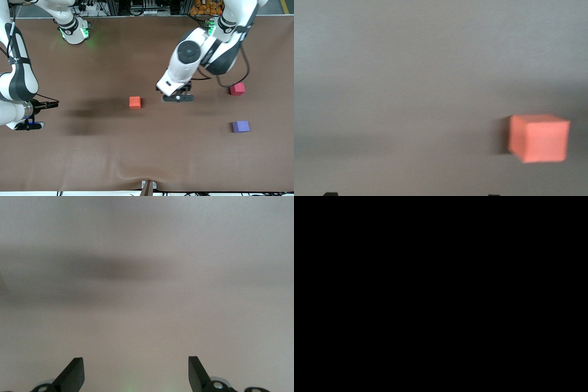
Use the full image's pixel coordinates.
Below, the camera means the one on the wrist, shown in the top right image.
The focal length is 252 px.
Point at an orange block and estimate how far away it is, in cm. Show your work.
Pixel: (539, 139)
Opposite edges: (509, 138), (567, 138)
Apparent span = 567 - 509 = 58 px
Real span ≈ 8.4 cm
Distance from the camera = focal length * real span / apparent span = 252 * 8.4 / 58 = 36.5 cm
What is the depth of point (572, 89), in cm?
40.2
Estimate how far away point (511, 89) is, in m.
0.400
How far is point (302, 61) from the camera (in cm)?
38.5
